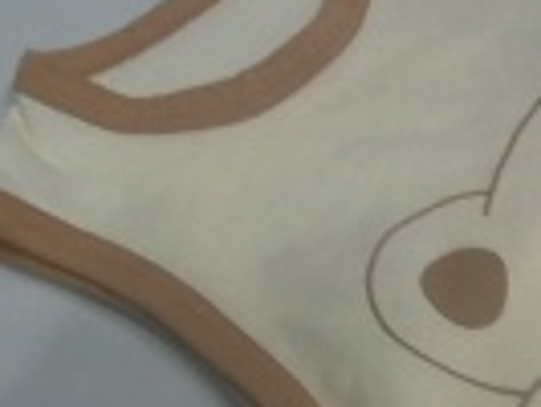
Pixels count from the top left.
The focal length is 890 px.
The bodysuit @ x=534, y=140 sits 236 millimetres from the camera.
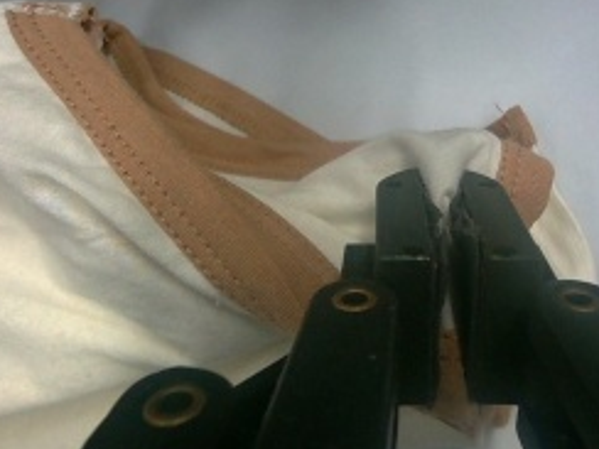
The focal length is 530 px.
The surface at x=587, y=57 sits 141 millimetres from the camera.
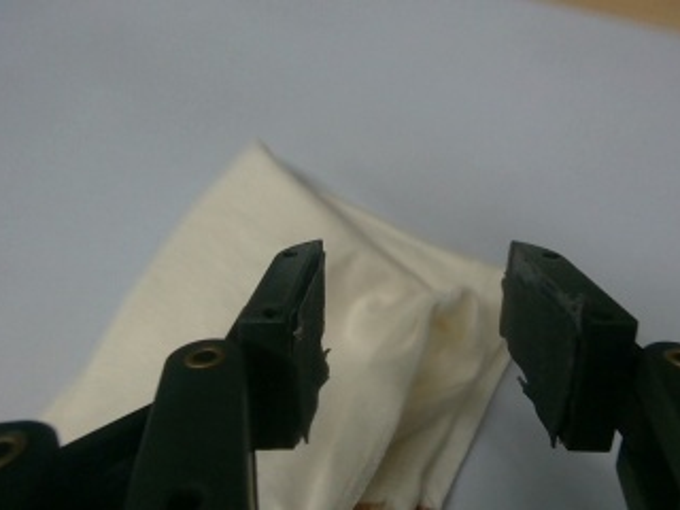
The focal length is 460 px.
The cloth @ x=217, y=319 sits 174 millimetres from the camera.
